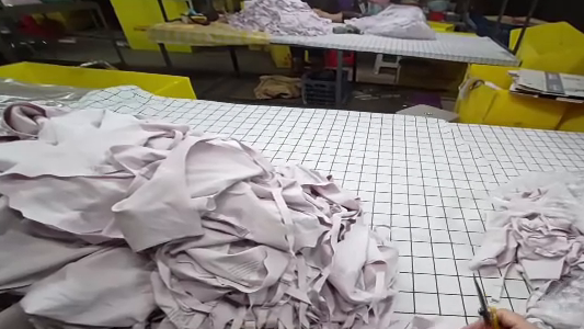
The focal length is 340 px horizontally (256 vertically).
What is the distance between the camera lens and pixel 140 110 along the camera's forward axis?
124.5 cm

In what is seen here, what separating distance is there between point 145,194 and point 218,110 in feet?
2.987

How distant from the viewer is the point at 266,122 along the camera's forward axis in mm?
1157

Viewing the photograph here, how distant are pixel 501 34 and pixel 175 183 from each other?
11.398 ft

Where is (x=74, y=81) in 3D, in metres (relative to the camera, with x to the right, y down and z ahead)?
(-0.825, -0.406, 1.756)

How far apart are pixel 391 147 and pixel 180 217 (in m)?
0.743

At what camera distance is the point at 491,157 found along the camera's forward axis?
0.910 m

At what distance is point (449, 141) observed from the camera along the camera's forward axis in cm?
101.1

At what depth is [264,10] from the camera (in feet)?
8.880

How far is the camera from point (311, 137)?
106.2 centimetres

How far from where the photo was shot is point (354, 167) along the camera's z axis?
89.5cm

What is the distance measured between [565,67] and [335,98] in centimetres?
149.9

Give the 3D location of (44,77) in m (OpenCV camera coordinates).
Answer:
(-0.964, -0.432, 1.832)

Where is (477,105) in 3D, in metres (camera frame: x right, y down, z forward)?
(0.952, -0.412, 1.717)

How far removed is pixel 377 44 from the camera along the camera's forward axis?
2.544 m

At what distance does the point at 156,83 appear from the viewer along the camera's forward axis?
1.600 m
